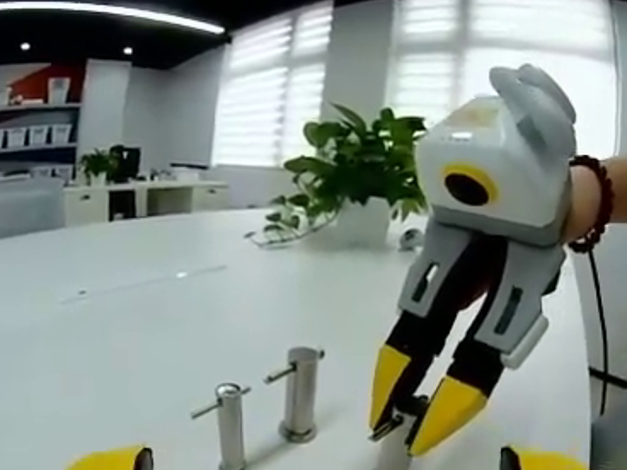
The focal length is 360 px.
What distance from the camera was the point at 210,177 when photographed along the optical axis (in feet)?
14.160

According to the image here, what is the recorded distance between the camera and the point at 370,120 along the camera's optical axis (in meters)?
2.835

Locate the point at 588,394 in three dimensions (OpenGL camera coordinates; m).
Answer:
(0.300, -0.158, -0.277)

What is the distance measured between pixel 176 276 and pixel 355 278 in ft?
0.983

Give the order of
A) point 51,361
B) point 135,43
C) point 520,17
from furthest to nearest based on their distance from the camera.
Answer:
point 135,43 → point 520,17 → point 51,361

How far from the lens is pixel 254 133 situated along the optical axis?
384.6 cm

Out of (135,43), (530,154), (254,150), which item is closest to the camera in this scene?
(530,154)

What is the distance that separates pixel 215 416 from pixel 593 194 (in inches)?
11.79

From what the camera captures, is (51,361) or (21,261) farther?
(21,261)

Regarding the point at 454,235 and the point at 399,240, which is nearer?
the point at 454,235

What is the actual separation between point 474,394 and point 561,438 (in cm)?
17.3

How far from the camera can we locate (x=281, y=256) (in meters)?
0.726

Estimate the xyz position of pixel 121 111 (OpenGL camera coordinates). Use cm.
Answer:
(-289.7, 200.0, -475.8)

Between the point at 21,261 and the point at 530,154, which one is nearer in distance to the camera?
the point at 530,154

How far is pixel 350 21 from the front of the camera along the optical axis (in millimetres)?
2911

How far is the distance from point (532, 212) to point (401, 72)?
114.71 inches

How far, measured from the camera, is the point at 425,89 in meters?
2.549

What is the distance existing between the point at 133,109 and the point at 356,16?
3.754 meters

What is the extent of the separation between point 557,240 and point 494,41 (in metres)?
2.743

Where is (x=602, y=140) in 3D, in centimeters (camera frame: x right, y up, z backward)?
(181.8, 70.3, -171.2)

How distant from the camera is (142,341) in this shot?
32.5cm

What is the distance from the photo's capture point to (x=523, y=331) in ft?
0.479

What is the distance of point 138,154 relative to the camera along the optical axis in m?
3.498
